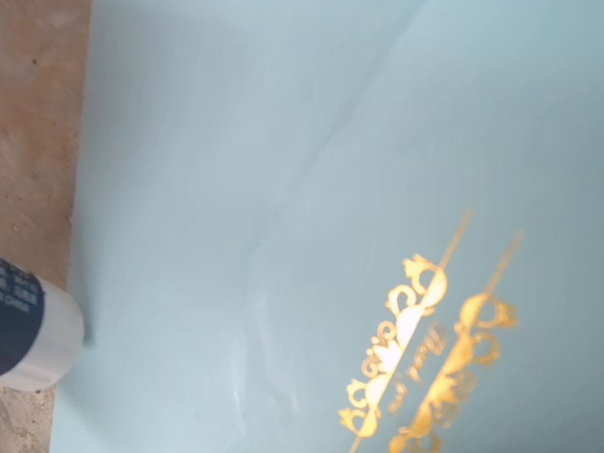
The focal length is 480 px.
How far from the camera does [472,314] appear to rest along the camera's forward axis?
6.6 centimetres

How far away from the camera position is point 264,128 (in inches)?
3.16

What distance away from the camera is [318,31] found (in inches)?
2.88

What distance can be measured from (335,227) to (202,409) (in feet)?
0.16

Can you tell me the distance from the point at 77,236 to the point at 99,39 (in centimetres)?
4.2

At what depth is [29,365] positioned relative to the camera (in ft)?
0.32

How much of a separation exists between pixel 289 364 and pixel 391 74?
0.152 ft

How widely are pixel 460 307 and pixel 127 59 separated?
7.5 cm

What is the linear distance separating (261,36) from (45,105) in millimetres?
64

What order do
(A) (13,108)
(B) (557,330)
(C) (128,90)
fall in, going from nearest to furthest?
(B) (557,330)
(C) (128,90)
(A) (13,108)

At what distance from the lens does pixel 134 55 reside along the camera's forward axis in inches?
3.73

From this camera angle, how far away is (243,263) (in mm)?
86

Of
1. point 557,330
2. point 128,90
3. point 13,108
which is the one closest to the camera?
point 557,330

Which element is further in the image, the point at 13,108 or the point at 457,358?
the point at 13,108

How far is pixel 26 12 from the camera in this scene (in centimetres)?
11.2

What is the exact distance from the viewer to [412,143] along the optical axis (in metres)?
0.07

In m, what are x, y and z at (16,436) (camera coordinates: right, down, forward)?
(-0.097, 0.066, 0.150)

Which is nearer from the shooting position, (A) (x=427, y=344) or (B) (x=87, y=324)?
(A) (x=427, y=344)

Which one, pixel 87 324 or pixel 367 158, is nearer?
pixel 367 158

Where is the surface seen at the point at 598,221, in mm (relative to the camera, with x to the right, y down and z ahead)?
(33, 0, 58)

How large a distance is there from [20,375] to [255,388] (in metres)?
0.05

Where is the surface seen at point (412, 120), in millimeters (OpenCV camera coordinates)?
(14, -12, 67)

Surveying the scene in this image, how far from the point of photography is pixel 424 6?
6.5cm
